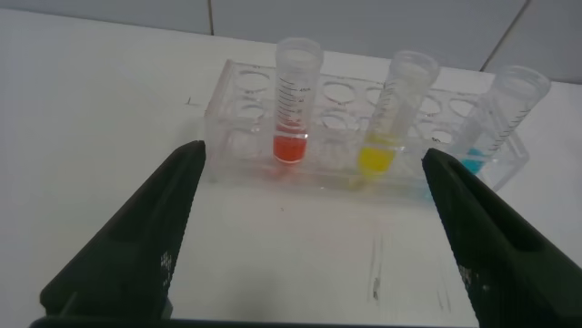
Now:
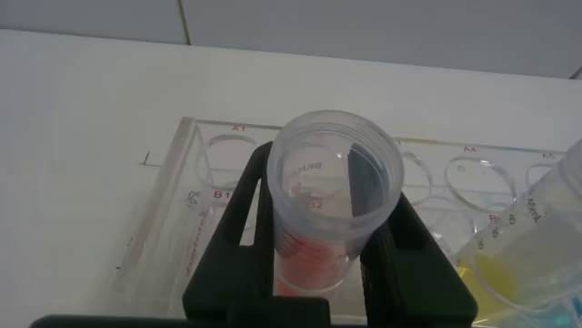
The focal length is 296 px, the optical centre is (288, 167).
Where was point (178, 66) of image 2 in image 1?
[204, 48]
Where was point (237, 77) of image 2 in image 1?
[246, 58]
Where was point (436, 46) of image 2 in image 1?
[386, 44]
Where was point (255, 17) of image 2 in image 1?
[260, 17]
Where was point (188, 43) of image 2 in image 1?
[212, 33]
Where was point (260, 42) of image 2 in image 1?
[262, 35]
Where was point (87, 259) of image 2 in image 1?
[156, 150]
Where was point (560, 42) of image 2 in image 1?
[468, 44]
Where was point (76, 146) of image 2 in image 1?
[139, 92]
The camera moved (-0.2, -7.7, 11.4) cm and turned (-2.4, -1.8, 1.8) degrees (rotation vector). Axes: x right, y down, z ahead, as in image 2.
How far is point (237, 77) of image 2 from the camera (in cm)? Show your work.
Match in image 1: (246, 58)
Lens distortion: small
Corrected for the turn = (246, 58) rotated by (2.4, 1.8, -1.8) degrees = (251, 45)
Parallax in y = 45 − 77 = -32 px
Pixels from centre = 45 − 167 = -122 px
Depth = (focal length × move down − pixels from centre × move ahead) ÷ parallax = (296 × (-7.7) − (-122) × 11.4) ÷ (-32) = (-2279.2 − (-1390.8)) ÷ (-32) = -888.4 ÷ (-32) = 27.8 cm
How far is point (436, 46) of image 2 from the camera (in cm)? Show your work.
Match in image 1: (386, 44)
Lens distortion: small
Corrected for the turn = (386, 44) rotated by (2.4, 1.8, -1.8) degrees = (394, 24)
Parallax in x = 394 − 436 = -42 px
Pixels from centre = 394 − 288 = 106 px
Depth = (focal length × move right − pixels from centre × move ahead) ÷ parallax = (296 × (-0.2) − 106 × 11.4) ÷ (-42) = (-59.2 − 1208.4) ÷ (-42) = -1267.6 ÷ (-42) = 30.2 cm
